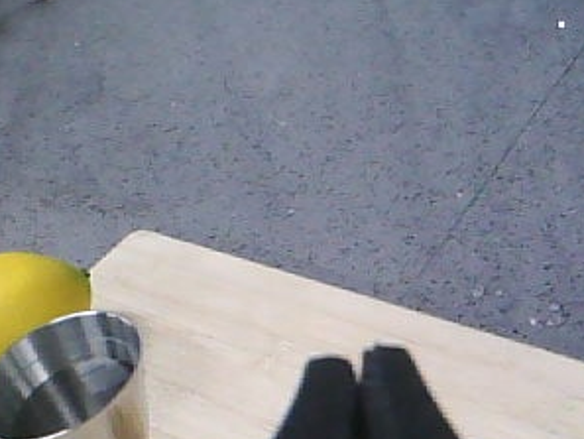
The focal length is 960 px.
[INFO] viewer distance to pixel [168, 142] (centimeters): 62.5
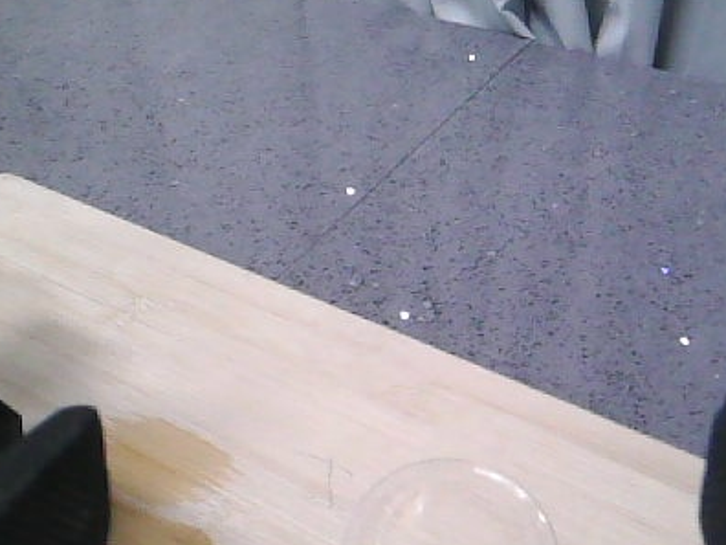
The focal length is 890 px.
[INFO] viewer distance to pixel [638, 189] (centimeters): 47.2
